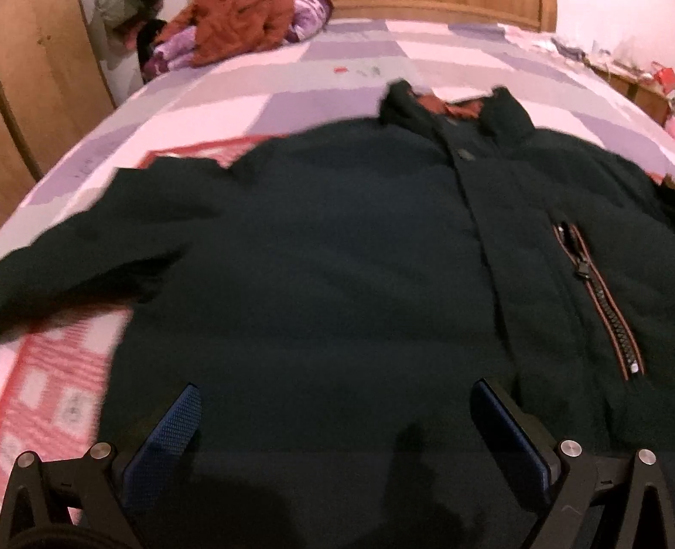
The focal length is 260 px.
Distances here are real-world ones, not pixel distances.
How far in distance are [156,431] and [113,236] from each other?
0.606ft

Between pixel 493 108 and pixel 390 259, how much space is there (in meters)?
0.28

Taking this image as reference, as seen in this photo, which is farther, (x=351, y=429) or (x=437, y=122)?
(x=437, y=122)

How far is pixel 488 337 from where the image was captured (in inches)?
5.71

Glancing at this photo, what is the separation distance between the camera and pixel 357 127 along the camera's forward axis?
0.29m

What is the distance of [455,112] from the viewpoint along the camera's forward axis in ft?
1.04

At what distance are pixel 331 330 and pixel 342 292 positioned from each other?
0.03 m

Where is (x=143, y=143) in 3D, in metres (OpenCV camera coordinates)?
(-0.366, -0.251, 0.380)

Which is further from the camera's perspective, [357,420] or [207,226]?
[207,226]

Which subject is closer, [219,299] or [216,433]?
[216,433]

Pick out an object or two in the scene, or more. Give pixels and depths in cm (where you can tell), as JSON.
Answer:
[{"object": "large dark green jacket", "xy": [337, 262], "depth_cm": 17.9}, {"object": "bed", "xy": [293, 73]}, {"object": "wardrobe", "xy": [33, 83]}, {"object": "cluttered nightstand", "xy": [635, 83]}, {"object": "collar", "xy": [448, 106], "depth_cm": 33.0}, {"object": "zipped pocket", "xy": [602, 305]}]

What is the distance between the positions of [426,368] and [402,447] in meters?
0.04

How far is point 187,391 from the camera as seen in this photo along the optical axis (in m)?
0.08

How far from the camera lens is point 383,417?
122 mm

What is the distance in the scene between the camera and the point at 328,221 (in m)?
0.20

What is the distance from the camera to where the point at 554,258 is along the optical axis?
169 millimetres

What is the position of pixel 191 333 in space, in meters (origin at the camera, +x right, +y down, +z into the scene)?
(-0.091, 0.037, 0.151)

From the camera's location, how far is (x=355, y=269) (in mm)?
176
